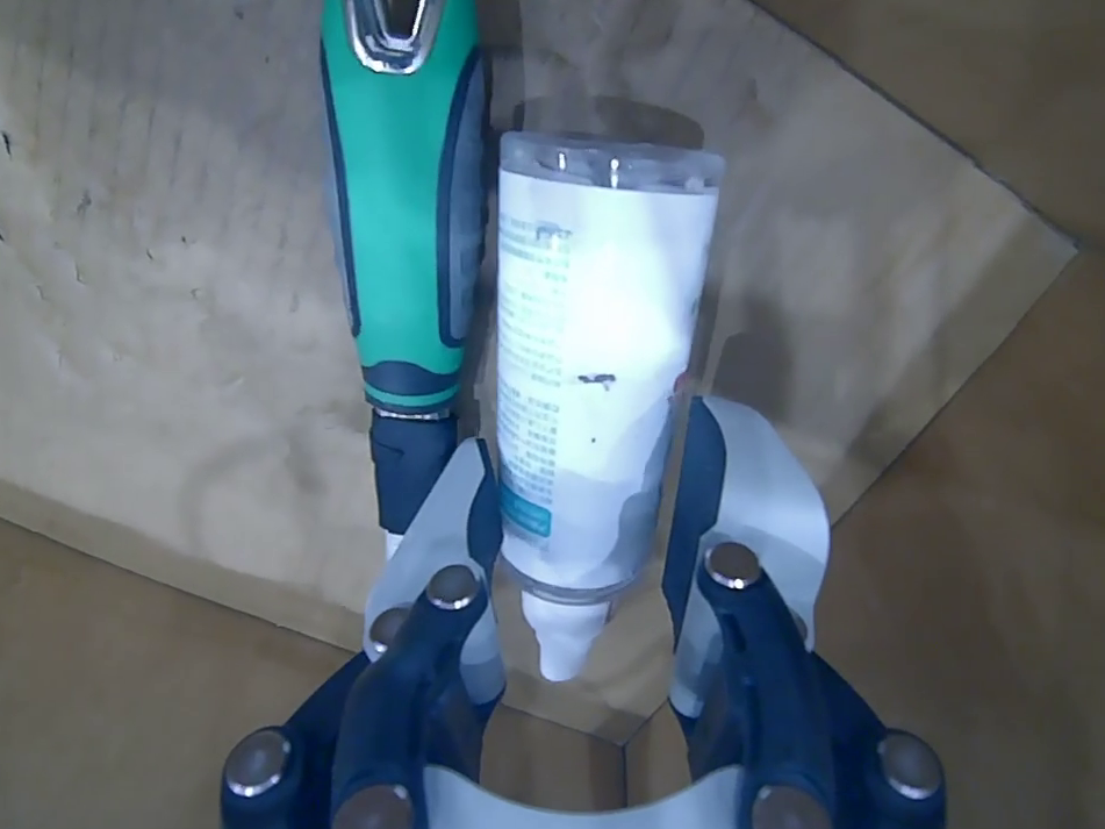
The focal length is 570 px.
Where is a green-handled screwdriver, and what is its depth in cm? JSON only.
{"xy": [407, 100], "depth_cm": 9.8}
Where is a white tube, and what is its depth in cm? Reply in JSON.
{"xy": [603, 233], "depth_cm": 8.8}
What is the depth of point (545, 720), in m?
0.211
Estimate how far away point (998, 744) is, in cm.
9.4
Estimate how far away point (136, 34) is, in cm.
10.9
